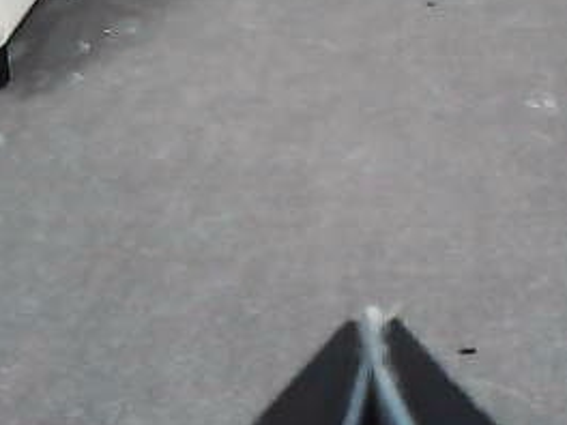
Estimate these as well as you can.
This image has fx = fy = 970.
real distance the spot at x=54, y=267 to the spot at x=149, y=69:
0.14 m
true distance the spot at x=84, y=372 to the spot at x=349, y=20:
0.25 m
the spot at x=278, y=385 z-depth:
0.29 m
